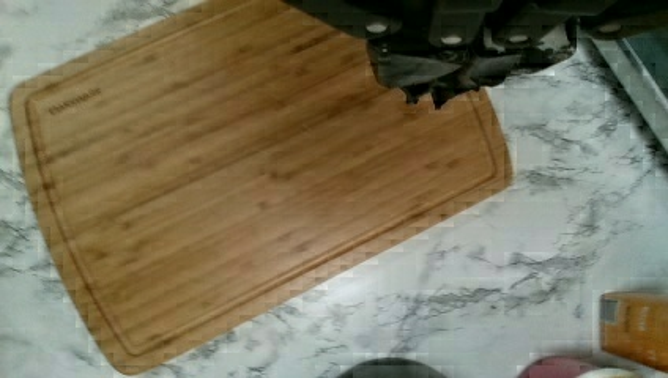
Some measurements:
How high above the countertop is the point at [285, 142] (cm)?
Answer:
Its height is 1.9 centimetres.
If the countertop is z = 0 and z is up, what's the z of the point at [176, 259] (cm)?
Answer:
It's 1.6 centimetres up.
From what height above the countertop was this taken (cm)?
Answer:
It's 46.4 centimetres up.
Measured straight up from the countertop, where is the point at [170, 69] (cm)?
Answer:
Its height is 1.7 centimetres.
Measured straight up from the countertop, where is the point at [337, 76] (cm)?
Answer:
Its height is 1.8 centimetres.
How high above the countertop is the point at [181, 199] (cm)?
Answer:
It's 1.8 centimetres up.
